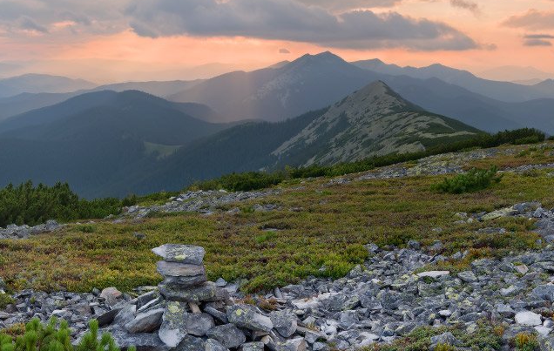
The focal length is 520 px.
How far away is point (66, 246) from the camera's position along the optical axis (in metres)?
22.1

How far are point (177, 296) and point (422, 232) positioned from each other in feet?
42.0

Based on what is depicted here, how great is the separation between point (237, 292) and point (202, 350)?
6182mm

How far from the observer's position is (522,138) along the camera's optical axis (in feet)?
200

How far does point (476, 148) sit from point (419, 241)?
45244 mm

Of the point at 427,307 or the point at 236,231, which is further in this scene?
the point at 236,231

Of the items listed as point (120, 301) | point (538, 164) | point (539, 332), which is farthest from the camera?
point (538, 164)

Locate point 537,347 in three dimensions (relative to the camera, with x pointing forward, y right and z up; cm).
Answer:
(996, 498, -329)

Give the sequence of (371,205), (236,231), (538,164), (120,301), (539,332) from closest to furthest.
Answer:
(539,332)
(120,301)
(236,231)
(371,205)
(538,164)

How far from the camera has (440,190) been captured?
32.7m

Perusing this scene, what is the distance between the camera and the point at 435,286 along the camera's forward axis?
48.1 feet

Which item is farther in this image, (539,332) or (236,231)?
(236,231)

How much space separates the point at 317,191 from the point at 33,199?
20.0 metres

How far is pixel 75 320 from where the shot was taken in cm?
1339

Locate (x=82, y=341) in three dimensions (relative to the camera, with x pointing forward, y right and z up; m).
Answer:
(9.38, -3.47, -2.97)

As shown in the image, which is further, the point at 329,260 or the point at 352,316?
the point at 329,260

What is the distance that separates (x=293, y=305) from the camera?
14570 mm

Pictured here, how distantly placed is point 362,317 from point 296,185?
30.8 m

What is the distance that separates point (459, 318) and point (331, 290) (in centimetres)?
484

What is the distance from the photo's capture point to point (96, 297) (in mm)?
15756

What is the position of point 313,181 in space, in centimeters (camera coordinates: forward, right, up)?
(4632, 323, -56)

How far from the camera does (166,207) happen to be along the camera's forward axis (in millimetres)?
37767

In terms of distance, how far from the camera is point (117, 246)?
900 inches
